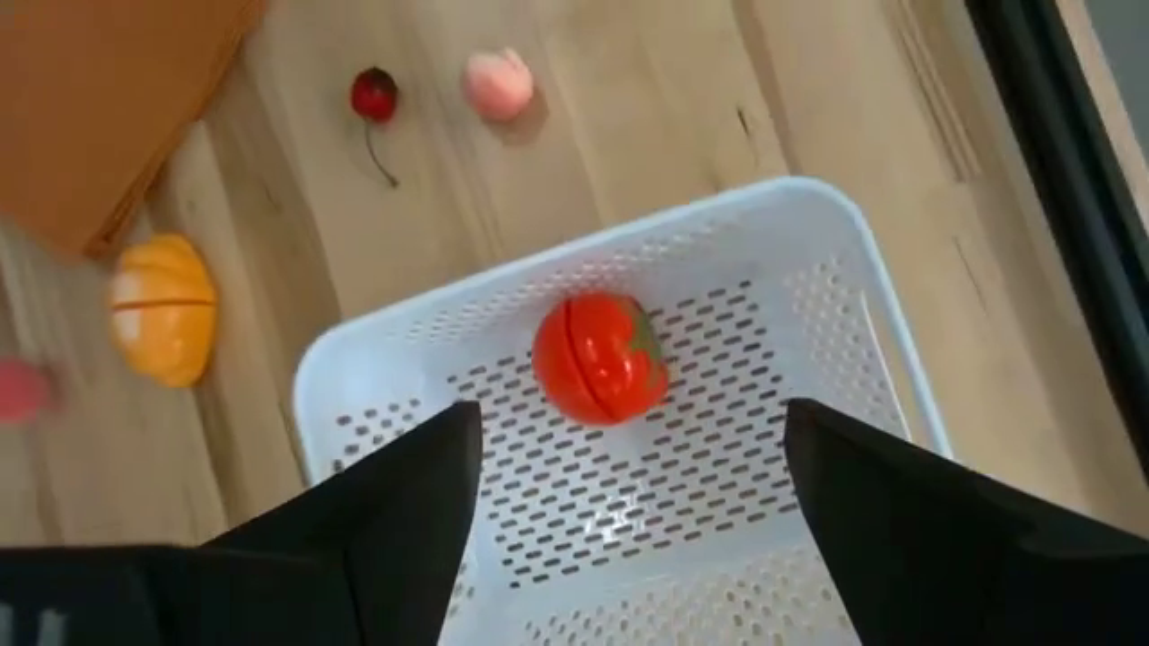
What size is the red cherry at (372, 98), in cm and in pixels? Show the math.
Physical span: about 2.3 cm
Endpoints: (366, 119), (382, 71)
Apparent span = sqrt((382 - 366)^2 + (119 - 71)^2) = 51 px
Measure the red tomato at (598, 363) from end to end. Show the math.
Physical span: about 5.2 cm
Endpoints: (576, 296), (618, 422)
Apparent span = sqrt((618 - 576)^2 + (422 - 296)^2) = 133 px
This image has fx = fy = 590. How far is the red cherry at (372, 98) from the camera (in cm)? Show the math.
Distance = focal length * physical span / apparent span = 590 * 2.3 / 51 = 26.6 cm
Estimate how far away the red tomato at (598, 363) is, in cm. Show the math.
Distance = focal length * physical span / apparent span = 590 * 5.2 / 133 = 23.1 cm
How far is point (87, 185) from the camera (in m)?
0.291
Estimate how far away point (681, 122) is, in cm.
27.0
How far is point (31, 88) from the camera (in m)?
0.300
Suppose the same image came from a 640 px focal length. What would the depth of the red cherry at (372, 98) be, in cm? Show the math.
Distance = focal length * physical span / apparent span = 640 * 2.3 / 51 = 28.9 cm
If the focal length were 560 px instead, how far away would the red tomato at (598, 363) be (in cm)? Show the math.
Distance = focal length * physical span / apparent span = 560 * 5.2 / 133 = 21.9 cm
